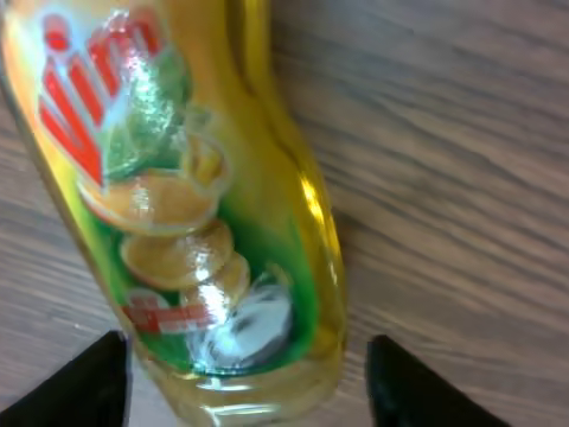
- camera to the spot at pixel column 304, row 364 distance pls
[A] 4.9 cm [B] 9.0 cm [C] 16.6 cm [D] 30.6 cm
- B
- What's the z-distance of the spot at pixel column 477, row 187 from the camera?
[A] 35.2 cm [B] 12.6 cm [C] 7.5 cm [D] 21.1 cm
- B
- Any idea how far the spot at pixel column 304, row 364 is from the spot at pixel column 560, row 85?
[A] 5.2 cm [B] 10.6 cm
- B
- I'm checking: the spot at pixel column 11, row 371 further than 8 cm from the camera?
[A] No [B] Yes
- B
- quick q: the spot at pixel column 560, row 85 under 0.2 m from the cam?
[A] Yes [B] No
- A
